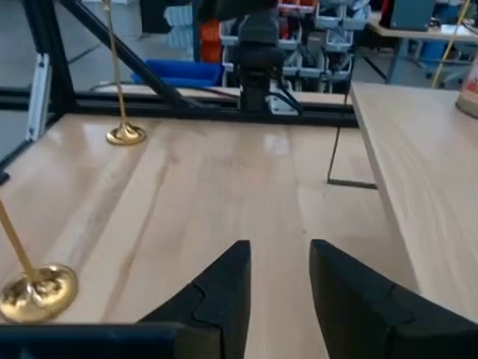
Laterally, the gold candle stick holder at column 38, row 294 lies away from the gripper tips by 19.9cm left.
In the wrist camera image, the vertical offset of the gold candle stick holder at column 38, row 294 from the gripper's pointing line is 13.8cm down.
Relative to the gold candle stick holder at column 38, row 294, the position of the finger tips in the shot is higher.
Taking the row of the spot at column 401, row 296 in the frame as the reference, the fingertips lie above it.
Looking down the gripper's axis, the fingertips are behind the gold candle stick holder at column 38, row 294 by 16.4cm.
